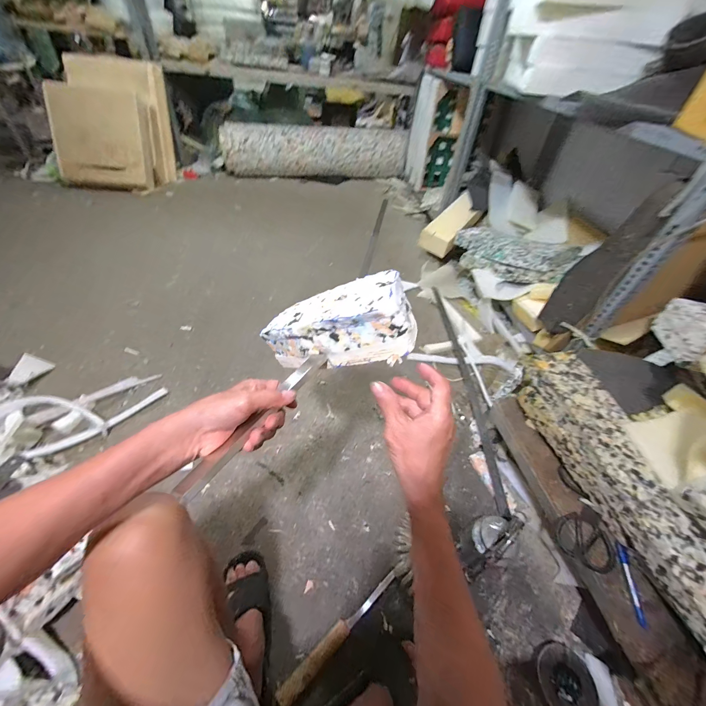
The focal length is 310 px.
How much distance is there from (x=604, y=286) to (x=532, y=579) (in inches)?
31.11

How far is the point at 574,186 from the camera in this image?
168.7 centimetres

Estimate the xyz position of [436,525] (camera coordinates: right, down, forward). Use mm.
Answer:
(83, 173, 307)

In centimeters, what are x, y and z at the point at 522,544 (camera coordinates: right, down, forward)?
(43.2, 48.8, 78.0)

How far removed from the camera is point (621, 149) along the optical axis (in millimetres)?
1438

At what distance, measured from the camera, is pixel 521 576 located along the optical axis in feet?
2.445

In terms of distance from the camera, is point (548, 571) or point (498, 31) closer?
point (548, 571)

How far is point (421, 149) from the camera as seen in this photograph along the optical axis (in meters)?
2.185

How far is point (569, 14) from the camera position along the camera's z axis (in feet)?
3.686

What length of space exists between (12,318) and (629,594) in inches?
77.58

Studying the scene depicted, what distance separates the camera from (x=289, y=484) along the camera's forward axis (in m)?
0.851

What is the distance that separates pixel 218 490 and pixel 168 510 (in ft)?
1.659

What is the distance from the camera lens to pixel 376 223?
204.6 centimetres

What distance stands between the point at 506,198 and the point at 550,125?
0.403m

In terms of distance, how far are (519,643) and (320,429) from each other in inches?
26.54

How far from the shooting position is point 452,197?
1.867 meters

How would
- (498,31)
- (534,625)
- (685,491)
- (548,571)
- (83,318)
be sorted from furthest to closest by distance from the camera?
1. (498,31)
2. (83,318)
3. (548,571)
4. (534,625)
5. (685,491)

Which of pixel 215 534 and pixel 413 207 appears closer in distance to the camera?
pixel 215 534

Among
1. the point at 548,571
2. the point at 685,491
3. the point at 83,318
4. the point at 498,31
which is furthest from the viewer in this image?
the point at 498,31

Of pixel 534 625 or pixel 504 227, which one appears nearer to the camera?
pixel 534 625

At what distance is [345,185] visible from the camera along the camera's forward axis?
2.605 metres

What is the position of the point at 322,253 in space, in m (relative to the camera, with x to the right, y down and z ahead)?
(-0.177, -0.570, 1.759)

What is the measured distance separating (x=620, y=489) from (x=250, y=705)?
2.333 ft
